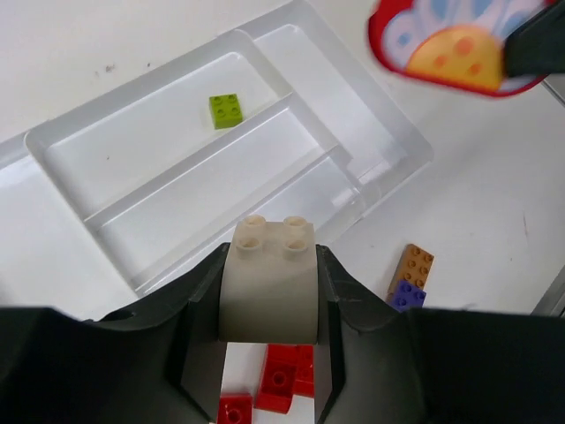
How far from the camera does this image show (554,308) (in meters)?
0.436

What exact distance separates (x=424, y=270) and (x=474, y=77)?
312 millimetres

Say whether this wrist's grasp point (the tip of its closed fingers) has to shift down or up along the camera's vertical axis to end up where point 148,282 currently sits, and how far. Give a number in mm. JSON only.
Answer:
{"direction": "down", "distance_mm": 48}

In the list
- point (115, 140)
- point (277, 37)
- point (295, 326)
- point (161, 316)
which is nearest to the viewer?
point (161, 316)

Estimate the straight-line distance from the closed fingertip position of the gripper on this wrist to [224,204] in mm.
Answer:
237

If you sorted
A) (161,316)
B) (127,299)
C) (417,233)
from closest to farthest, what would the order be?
(161,316), (127,299), (417,233)

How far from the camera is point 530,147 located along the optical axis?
50.2 centimetres

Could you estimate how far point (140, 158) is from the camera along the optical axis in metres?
0.371

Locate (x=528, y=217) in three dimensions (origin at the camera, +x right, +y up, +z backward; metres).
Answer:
(0.334, -0.003, -0.466)

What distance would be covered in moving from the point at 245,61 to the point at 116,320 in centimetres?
42.2

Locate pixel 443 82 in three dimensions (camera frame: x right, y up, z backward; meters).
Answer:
(0.054, 0.044, -0.115)

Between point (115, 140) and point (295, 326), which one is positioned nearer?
point (295, 326)

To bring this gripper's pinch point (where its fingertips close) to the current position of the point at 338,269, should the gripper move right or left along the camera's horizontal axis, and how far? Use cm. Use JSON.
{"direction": "right", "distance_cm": 2.4}

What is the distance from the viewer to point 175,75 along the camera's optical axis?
0.400 m

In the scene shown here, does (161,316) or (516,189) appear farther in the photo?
(516,189)

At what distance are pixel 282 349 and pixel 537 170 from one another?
1.452ft

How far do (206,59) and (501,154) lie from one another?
42.1 centimetres

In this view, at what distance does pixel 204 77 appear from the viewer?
415mm

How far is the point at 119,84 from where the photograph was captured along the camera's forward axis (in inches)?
15.48

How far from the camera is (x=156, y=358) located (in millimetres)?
60

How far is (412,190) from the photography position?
438mm

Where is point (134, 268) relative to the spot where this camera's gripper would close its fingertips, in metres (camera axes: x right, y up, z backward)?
(-0.139, -0.036, -0.190)

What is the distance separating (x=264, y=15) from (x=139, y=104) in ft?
0.615

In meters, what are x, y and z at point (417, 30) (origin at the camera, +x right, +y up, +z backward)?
(0.043, 0.059, -0.110)

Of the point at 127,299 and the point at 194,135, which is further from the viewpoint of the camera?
the point at 194,135

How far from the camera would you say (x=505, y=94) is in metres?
0.115

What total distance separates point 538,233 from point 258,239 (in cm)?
48.8
